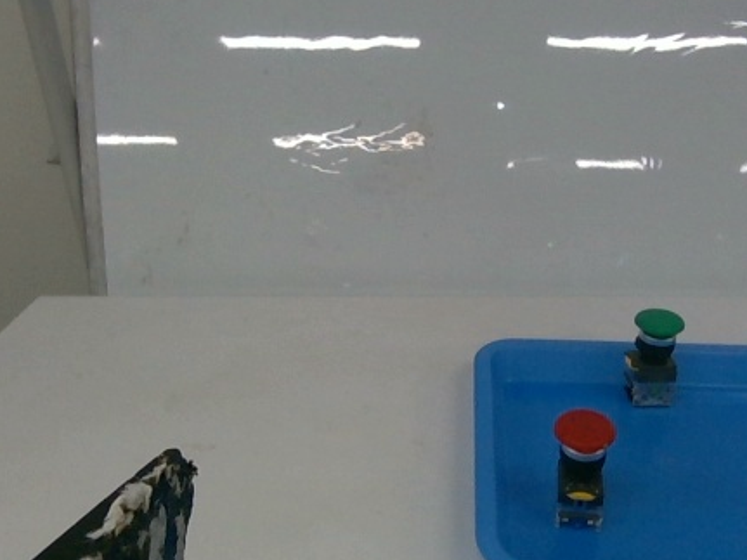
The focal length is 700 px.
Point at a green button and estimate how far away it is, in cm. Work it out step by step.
Location: (661, 323)
Edge pixels: (636, 324), (683, 324)
Apparent size = 683 - 636 = 47 px
Actual size ~ 3.6 cm
Depth = focal length * actual size / apparent size = 700 * 3.6 / 47 = 53.6 cm
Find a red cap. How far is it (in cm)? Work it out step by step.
Location: (584, 430)
Edge pixels: (555, 431), (616, 431)
Apparent size = 616 - 555 = 61 px
Actual size ~ 3.6 cm
Depth = focal length * actual size / apparent size = 700 * 3.6 / 61 = 41.3 cm
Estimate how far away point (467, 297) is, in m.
0.753
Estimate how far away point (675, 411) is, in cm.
56.1
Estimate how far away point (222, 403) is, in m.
0.585
